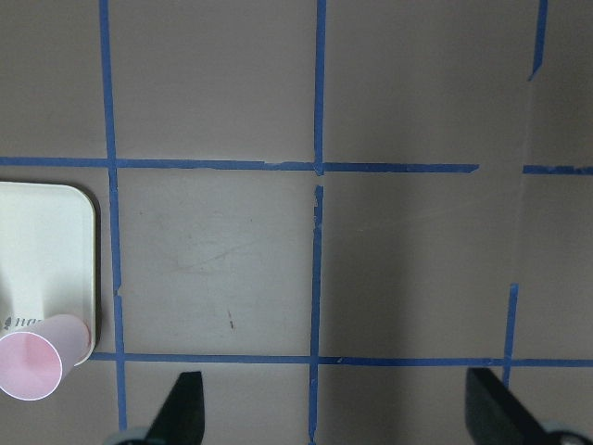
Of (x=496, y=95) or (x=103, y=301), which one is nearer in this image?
(x=496, y=95)

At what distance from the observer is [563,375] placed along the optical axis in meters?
0.541

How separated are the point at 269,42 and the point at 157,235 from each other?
257 mm

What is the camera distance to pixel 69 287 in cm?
52.1

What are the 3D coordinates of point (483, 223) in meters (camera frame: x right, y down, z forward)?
(0.219, 0.000, 0.512)

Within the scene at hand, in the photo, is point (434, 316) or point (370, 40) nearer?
point (370, 40)

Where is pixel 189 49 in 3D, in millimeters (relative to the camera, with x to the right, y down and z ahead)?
(-123, -196, 482)

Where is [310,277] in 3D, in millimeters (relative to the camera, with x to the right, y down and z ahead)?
(14, 65, 522)

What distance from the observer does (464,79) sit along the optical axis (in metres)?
0.486

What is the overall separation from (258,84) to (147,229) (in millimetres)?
214

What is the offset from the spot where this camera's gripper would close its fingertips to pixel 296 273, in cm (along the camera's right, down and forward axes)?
(-1.6, 0.2, 36.1)

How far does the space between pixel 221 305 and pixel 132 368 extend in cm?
14.1

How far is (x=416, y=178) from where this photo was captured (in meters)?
0.504

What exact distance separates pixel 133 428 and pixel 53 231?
271mm

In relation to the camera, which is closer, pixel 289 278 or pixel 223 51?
pixel 223 51

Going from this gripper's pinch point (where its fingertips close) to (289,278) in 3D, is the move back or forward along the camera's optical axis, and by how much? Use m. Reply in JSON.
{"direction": "forward", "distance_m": 0.362}

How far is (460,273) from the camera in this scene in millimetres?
521

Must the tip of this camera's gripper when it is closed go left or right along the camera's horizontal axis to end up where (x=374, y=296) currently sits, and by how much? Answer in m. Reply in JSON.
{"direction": "right", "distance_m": 0.080}

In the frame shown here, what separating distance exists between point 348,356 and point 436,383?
0.386 ft

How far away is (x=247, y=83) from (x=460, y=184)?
0.273 metres

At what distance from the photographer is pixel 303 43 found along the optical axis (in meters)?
0.480

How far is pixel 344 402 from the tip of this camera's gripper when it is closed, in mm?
425

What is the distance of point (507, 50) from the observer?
48.2 centimetres

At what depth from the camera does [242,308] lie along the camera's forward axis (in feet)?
1.733

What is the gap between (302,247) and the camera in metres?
0.517
